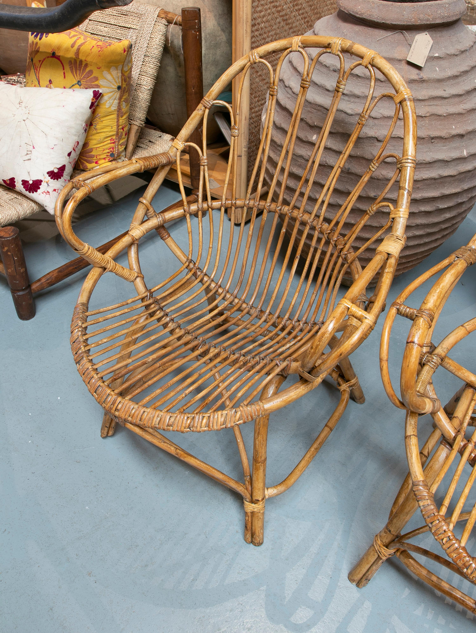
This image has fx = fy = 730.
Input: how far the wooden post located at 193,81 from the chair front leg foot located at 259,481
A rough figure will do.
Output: Straight-line distance, the wooden post located at 193,81 to the chair front leg foot located at 259,481: 5 ft.
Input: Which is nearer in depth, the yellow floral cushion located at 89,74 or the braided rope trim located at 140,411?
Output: In the depth comparison of the yellow floral cushion located at 89,74 and the braided rope trim located at 140,411, the closer one is the braided rope trim.
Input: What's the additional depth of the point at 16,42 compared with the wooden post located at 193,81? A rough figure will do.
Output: The point at 16,42 is farther from the camera than the wooden post located at 193,81 by 2 ft.
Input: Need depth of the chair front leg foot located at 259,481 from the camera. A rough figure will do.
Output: The distance between the camera and the chair front leg foot located at 259,481 comes out to 5 ft.
